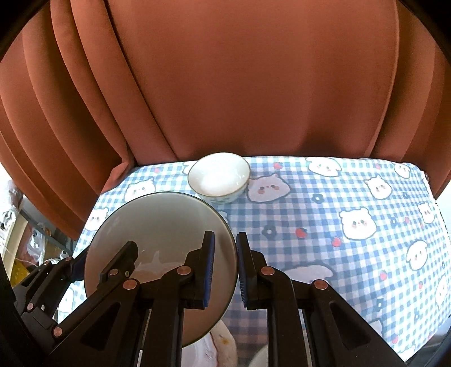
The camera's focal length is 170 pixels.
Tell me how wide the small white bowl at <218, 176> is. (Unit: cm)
approx. 12.3 cm
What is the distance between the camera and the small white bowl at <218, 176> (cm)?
approx. 38.5 cm
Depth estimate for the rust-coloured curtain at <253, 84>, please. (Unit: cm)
approx. 30.0 cm
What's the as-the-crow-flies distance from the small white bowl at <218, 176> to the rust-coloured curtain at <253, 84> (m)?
approx. 0.216 m
